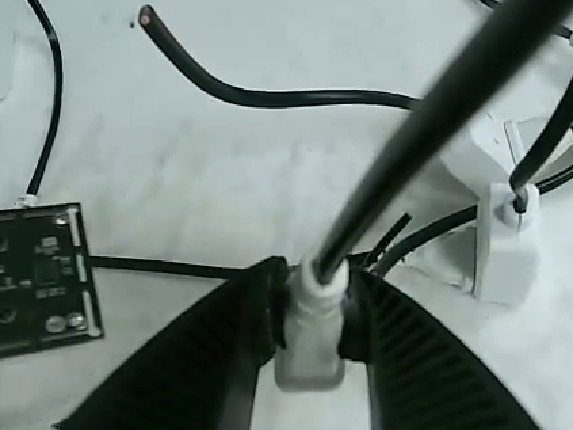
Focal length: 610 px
Between the white two-prong plug located at 306,345 and the point at 394,426, the lens is nearest to the point at 394,426.
The point at 496,389 appears at a camera distance of 9.4cm.
Between the point at 57,151 and the point at 194,406, the one that comes first in depth is the point at 194,406.
Of the point at 230,343 and the point at 408,86, the one in front from the camera's view is the point at 230,343.
From where the picture was taken, the point at 159,190 is about 29.5cm away.
Between the point at 194,406 and the white two-prong plug located at 306,345, the distance is 3.6cm.
